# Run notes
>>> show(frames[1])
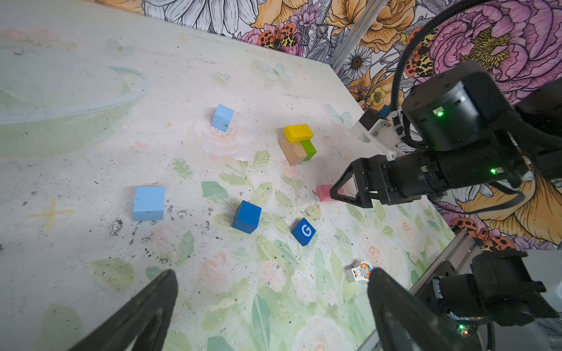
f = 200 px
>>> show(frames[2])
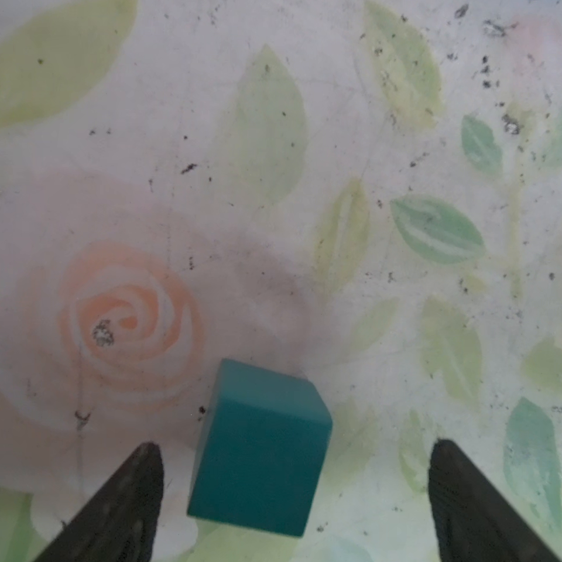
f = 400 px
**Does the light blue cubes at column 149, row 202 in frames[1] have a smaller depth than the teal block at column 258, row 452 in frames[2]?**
No

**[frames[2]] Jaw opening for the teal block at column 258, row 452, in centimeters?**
3.2cm

